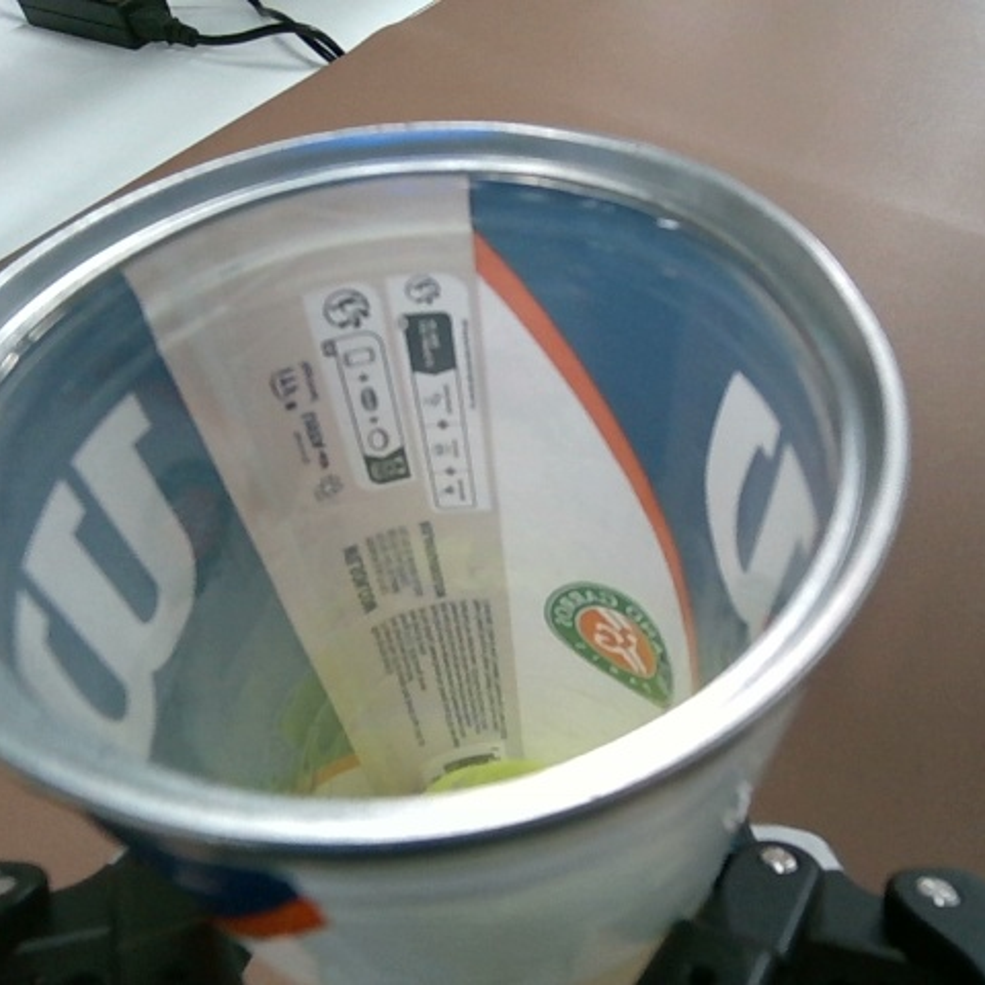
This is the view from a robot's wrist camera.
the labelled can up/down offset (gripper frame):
2.3 inches up
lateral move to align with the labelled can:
0.9 inches to the left
